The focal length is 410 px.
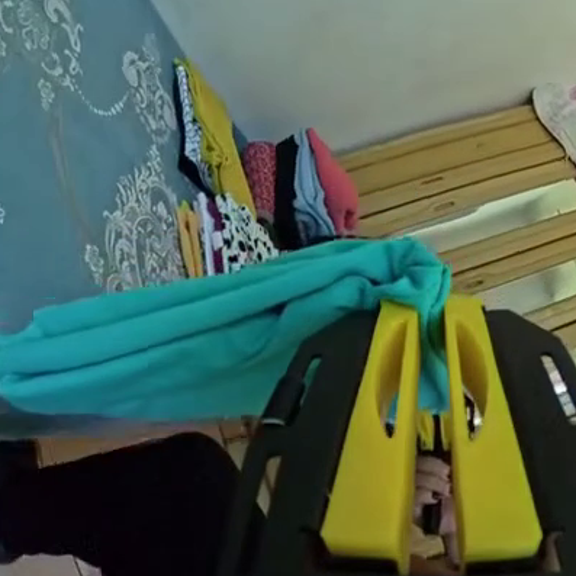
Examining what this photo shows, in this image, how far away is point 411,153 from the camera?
2.19 m

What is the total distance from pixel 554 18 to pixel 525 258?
4.168 feet

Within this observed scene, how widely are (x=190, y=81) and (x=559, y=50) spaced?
186.0cm

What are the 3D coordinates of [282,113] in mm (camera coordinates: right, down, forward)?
(-67, -845, 1944)

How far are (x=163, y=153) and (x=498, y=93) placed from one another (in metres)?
1.92

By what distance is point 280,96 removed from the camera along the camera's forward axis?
183.3 cm

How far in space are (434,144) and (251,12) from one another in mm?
1292

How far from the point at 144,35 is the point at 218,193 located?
21.83 inches

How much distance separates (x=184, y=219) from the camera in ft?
3.60

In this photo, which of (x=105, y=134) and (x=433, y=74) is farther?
(x=433, y=74)

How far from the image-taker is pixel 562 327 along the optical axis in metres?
1.72

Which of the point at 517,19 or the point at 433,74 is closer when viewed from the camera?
the point at 517,19

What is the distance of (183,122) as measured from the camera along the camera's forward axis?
1.25 metres

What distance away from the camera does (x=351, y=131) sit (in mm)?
2181

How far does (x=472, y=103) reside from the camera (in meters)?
2.08

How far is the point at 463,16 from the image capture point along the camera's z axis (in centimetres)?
145.5

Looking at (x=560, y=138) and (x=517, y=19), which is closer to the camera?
(x=517, y=19)

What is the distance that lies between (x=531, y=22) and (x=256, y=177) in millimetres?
1492

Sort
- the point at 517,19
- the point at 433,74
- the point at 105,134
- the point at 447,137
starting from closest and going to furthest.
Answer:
the point at 105,134, the point at 517,19, the point at 433,74, the point at 447,137

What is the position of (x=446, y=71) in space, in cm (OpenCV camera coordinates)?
(72.8, -112.2, 180.5)

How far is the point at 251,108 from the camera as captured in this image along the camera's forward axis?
1.86 meters

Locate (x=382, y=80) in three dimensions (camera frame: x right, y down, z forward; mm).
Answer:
(401, -1023, 1829)

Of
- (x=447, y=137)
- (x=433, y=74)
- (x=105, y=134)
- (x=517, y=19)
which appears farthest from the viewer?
(x=447, y=137)
